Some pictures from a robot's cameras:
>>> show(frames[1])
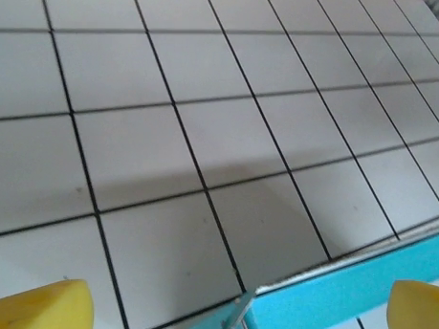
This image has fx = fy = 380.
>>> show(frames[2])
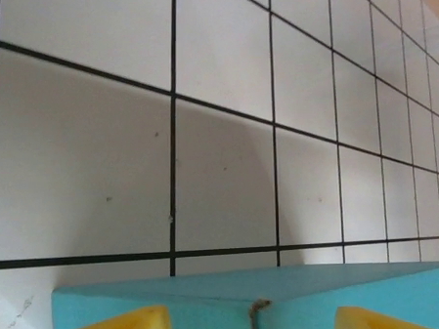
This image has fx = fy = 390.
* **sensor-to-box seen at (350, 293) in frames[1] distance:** 207 mm
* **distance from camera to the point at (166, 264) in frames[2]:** 229 mm
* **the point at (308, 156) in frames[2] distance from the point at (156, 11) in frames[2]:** 177 mm
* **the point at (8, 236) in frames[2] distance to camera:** 176 mm
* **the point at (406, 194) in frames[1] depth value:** 450 mm
